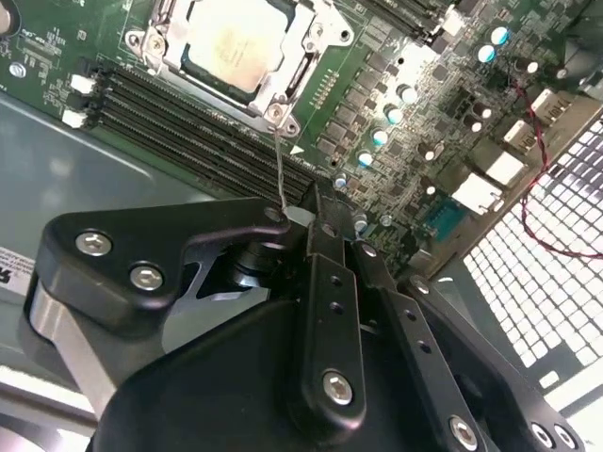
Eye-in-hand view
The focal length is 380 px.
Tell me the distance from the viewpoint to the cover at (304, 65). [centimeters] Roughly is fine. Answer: Around 19 centimeters
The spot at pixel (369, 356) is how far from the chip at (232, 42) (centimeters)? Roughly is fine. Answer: Around 17 centimeters
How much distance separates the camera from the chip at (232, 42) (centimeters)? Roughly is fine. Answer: Around 19 centimeters
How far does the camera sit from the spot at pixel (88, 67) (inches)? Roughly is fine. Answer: Around 7 inches
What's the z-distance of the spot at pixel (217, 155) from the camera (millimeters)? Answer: Around 224 millimeters
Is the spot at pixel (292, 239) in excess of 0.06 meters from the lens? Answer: Yes
